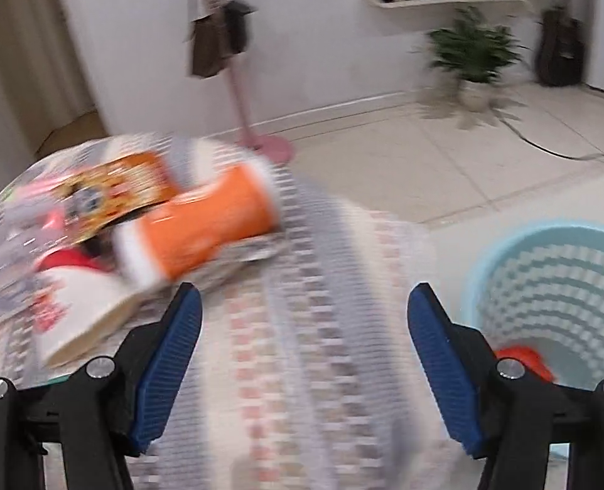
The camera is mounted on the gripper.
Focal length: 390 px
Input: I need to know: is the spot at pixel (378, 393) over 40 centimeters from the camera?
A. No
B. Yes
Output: A
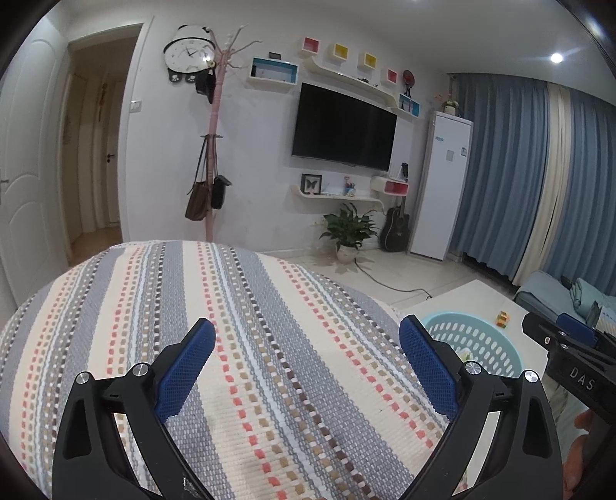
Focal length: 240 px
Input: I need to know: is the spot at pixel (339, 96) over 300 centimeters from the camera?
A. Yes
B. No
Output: B
